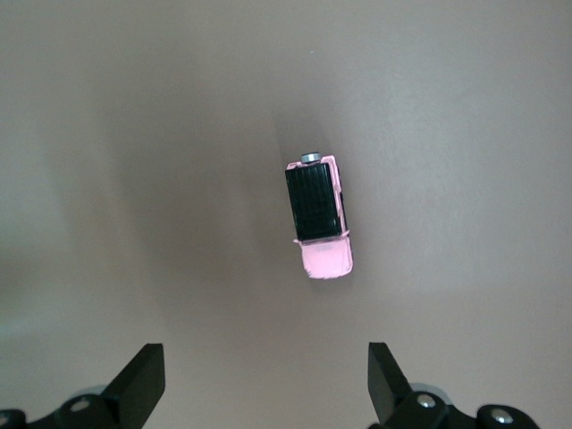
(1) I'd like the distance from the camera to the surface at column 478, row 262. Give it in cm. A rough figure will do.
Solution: around 35 cm
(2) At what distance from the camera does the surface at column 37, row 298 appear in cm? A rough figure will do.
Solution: around 47 cm
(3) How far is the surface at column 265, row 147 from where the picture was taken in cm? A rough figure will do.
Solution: around 38 cm
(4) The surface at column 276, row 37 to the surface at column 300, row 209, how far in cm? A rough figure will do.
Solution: around 18 cm
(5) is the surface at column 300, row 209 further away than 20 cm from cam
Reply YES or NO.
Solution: YES
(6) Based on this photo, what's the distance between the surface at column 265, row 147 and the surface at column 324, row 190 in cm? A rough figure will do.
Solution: around 9 cm
